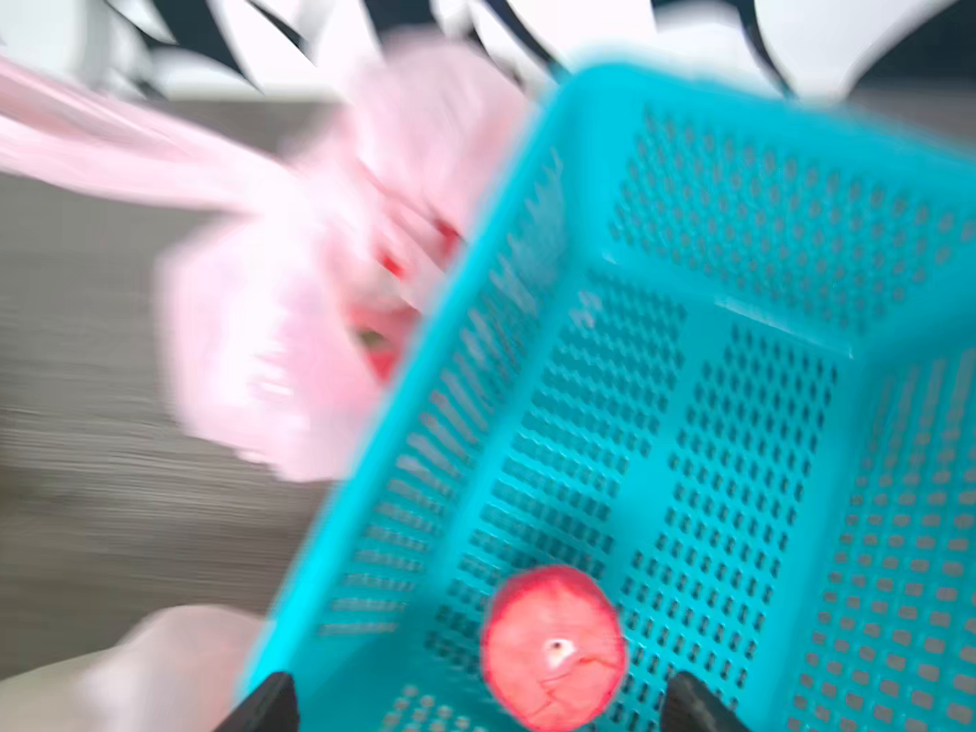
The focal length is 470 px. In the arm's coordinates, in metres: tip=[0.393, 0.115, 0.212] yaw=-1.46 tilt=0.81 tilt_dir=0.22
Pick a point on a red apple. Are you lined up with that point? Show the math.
Red apple: at (553, 650)
Going straight down, the gripper lands at: (531, 642)
Offset right in the image ≈ 0.010 m
Offset up in the image ≈ -0.003 m
Image right, in the arm's axes = (cos(yaw), sin(yaw)) = (cos(-1.46), sin(-1.46)) = (0.111, -0.994)
Image up, in the arm's axes = (-sin(yaw), cos(yaw)) = (0.994, 0.111)
Move = offset right · image right + offset up · image up = 0.010 · (0.111, -0.994) + (-0.003) · (0.994, 0.111) = (-0.002, -0.010) m
New position = tip + move = (0.393, 0.115) + (-0.002, -0.010) = (0.391, 0.105) m
Length of the move = √((-0.002)² + (-0.010)²) = 0.010 m
Lined up (within 0.02 m)? 0.010 < 0.02, so yes
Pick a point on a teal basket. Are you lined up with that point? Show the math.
Teal basket: at (932, 380)
Going straight down, the gripper lands at: (531, 642)
Offset right in the image ≈ 0.220 m
Offset up in the image ≈ 0.124 m
Image right, in the arm's axes = (cos(yaw), sin(yaw)) = (cos(-1.46), sin(-1.46)) = (0.111, -0.994)
Image up, in the arm's axes = (-sin(yaw), cos(yaw)) = (0.994, 0.111)
Move = offset right · image right + offset up · image up = 0.220 · (0.111, -0.994) + 0.124 · (0.994, 0.111) = (0.148, -0.205) m
New position = tip + move = (0.393, 0.115) + (0.148, -0.205) = (0.541, -0.090) m
Length of the move = √(0.148² + (-0.205)²) = 0.253 m
Lined up (within 0.02 m)? 0.253 ≥ 0.02, so no
